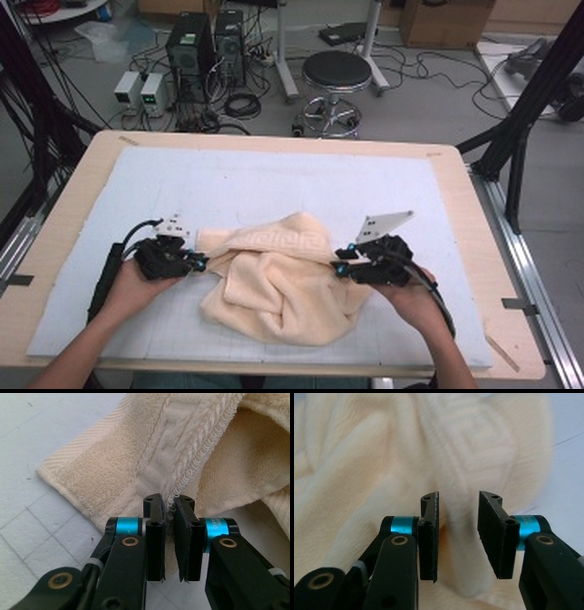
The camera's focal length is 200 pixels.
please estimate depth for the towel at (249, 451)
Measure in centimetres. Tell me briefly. Roughly 12.0 cm.
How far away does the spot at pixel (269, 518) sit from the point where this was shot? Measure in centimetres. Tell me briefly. 12.5 cm or so.
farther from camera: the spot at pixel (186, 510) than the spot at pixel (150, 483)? no
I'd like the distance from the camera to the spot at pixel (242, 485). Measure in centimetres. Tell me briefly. Somewhere near 11.7 cm.
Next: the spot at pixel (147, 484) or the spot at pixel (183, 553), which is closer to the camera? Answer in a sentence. The spot at pixel (183, 553) is closer to the camera.
